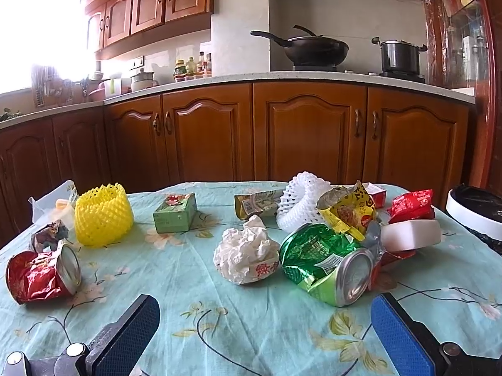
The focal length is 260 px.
Q1. If the frame were rotated by two half-turns, where would the crumpled white paper ball sit relative to the yellow snack wrapper located at (349,211), left or right?
A1. left

Q2. With 12 o'clock as straight ahead, which is closer to the direction of the yellow snack wrapper located at (349,211) for a viewer at the camera looking where it looks: 9 o'clock or 3 o'clock?
A2. 3 o'clock

Q3. After a left-right flip of the image, is the crumpled white paper ball to the right or left of the red wrapper located at (411,205)?
A3. right

Q4. If the gripper is at the image centre, which way, right or left, must it move in the image to get away from the red wrapper located at (411,205)?
A4. left

